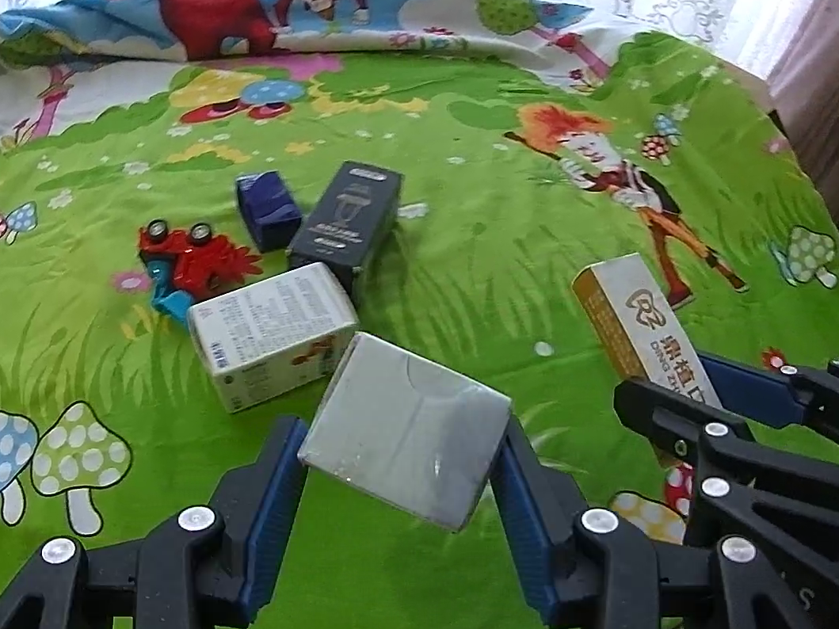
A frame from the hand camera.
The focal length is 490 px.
Along the image's vertical axis, the bright cartoon cloth near x=483, y=195 is displaced from the grey-white square box near x=404, y=432 in this direction: up.
In this picture, the bright cartoon cloth near x=483, y=195 is positioned, with respect to the small blue box near x=265, y=207, to the right.
For the white-green box near x=273, y=333 to be centred across the width of the image, it must move to the right.
In this photo, the way the red toy car must go, left or right, to reach the bright cartoon cloth near x=483, y=195 is right.
To get the red toy car near x=194, y=254 to the position of the grey-white square box near x=404, y=432, move it in camera terms 11cm right, 5cm down and 14cm back.
To place the red toy car at the black box near x=348, y=219, the robot would have to move it horizontally to the right in the image.
